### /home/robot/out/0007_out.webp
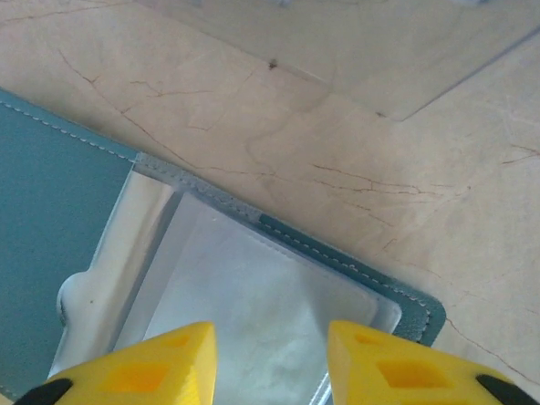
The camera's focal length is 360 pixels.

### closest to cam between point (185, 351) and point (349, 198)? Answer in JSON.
{"answer": "point (185, 351)"}

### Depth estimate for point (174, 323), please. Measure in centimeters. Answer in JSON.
{"answer_cm": 11.3}

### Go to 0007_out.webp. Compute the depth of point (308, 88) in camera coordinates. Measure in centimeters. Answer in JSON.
{"answer_cm": 10.4}

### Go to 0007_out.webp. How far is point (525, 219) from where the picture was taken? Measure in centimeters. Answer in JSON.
{"answer_cm": 9.8}

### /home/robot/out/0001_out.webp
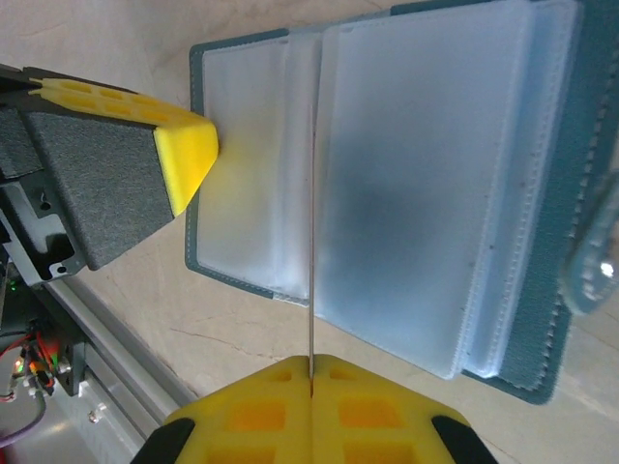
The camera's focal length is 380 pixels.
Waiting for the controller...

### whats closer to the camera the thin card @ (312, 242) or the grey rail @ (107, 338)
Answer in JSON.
{"answer": "thin card"}

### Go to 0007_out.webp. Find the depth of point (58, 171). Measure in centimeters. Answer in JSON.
{"answer_cm": 11.3}

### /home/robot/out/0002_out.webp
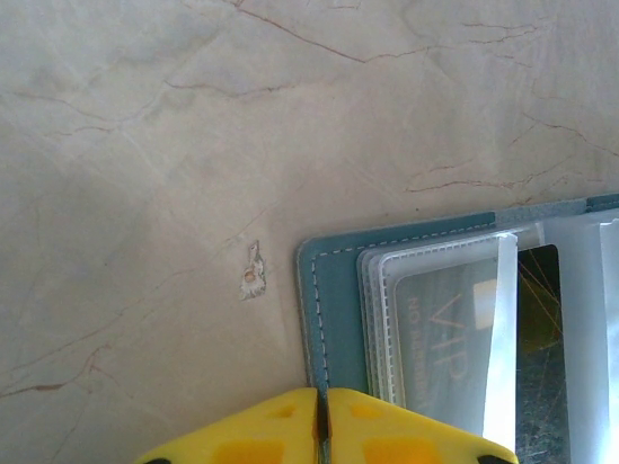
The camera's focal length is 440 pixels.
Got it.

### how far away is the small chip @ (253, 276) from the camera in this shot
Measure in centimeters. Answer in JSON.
{"answer_cm": 8.8}

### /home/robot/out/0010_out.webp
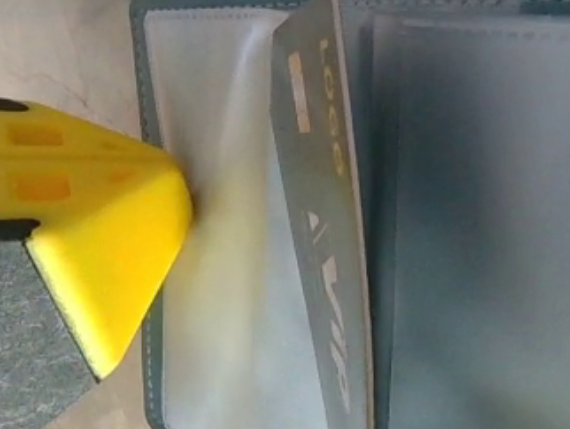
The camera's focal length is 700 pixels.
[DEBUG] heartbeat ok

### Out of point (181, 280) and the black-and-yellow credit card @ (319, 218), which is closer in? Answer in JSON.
{"answer": "black-and-yellow credit card @ (319, 218)"}

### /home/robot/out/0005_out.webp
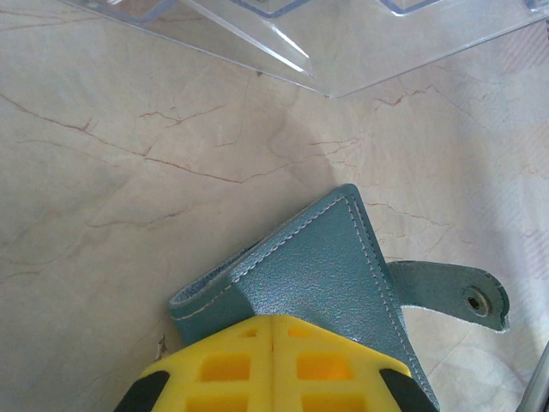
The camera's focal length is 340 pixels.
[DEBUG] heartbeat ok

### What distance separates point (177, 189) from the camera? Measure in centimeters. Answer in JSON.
{"answer_cm": 9.1}

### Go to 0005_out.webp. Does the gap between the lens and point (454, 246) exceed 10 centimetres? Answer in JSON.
{"answer": true}

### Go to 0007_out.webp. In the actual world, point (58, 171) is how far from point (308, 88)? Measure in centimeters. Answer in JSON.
{"answer_cm": 8.3}

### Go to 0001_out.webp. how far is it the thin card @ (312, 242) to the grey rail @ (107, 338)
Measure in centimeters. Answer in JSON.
{"answer_cm": 23.1}

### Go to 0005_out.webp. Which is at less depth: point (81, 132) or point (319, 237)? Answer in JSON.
{"answer": "point (81, 132)"}

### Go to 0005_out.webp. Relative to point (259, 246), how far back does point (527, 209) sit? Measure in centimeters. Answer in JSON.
{"answer_cm": 23.5}

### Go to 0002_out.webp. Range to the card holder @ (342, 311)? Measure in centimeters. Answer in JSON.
{"answer_cm": 9.2}

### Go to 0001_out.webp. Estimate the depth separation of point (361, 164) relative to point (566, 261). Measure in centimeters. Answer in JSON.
{"answer_cm": 2.2}

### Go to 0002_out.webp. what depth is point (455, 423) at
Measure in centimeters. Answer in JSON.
{"answer_cm": 9.8}

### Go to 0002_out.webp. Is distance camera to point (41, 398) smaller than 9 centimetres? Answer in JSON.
{"answer": true}

